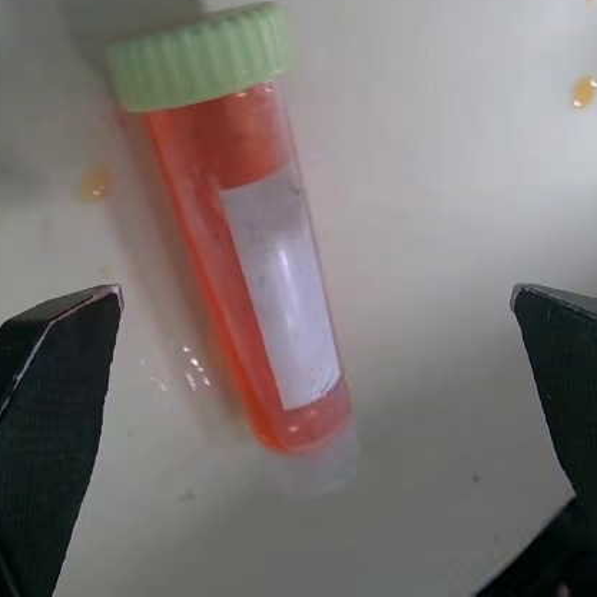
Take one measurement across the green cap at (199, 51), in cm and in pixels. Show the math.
True size ≈ 1.4 cm
Opposite edges: (191, 23), (213, 97)
Size in pixels = √((213 − 191)² + (97 − 23)²) = 77 px
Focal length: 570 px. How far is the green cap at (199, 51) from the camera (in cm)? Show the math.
Distance = focal length × true size / size in pixels = 570 × 1.4 / 77 = 10.4 cm
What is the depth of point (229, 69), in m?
0.11
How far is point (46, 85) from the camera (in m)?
0.11
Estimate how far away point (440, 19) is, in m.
0.15
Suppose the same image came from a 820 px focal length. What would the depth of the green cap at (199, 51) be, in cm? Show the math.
Distance = focal length × true size / size in pixels = 820 × 1.4 / 77 = 14.9 cm
